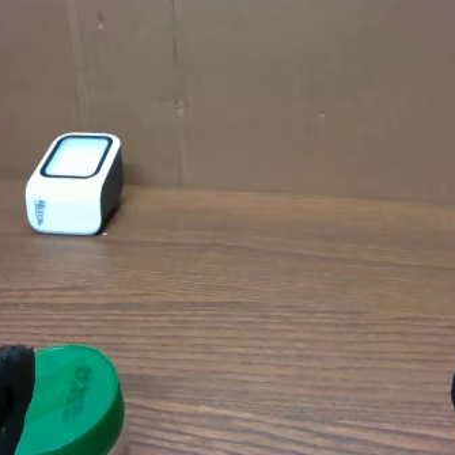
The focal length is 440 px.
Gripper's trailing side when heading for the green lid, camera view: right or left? Right
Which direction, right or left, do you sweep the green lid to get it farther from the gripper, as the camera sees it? Left
